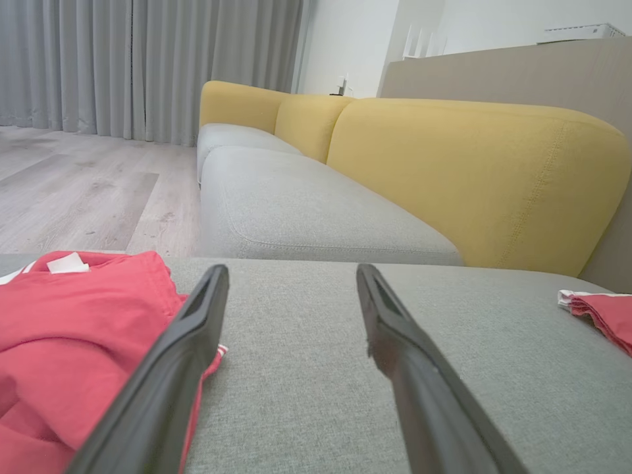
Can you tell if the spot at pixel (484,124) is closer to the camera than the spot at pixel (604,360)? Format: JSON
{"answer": false}
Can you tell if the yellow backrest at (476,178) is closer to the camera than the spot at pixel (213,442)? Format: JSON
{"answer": false}
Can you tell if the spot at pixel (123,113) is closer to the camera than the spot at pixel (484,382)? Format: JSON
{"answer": false}
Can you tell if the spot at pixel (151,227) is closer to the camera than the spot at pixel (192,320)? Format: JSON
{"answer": false}
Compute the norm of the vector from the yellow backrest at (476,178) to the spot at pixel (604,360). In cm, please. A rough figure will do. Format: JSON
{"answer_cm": 56}
